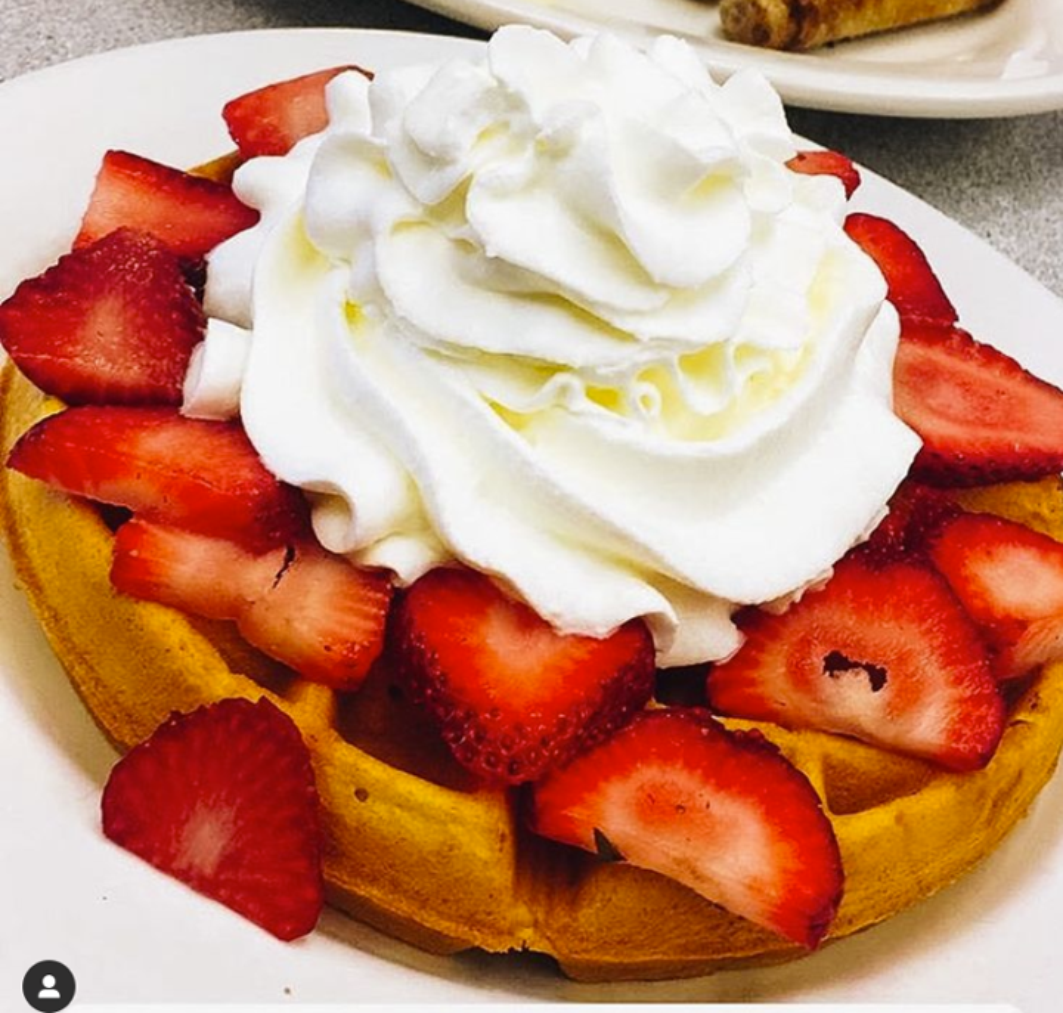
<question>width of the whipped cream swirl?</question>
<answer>approximately 10.2 cm</answer>
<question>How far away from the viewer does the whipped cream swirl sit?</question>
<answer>approximately 33.1 cm</answer>
